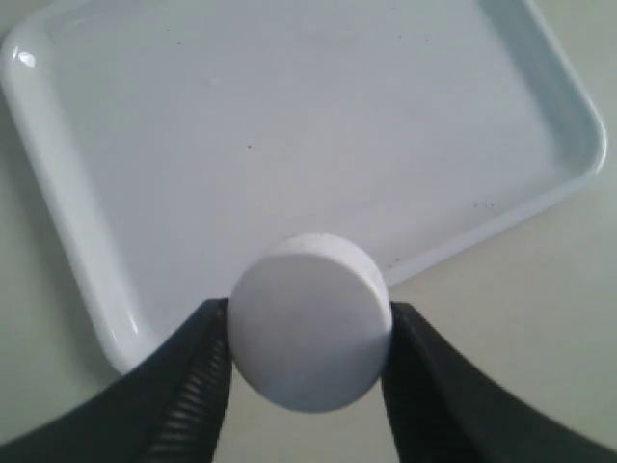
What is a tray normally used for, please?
Holding or carrying items
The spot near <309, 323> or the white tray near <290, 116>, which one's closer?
The spot near <309, 323>.
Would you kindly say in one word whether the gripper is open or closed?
Closed
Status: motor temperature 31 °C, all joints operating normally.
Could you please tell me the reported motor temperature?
31 °C
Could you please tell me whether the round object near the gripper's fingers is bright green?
No, it's white.
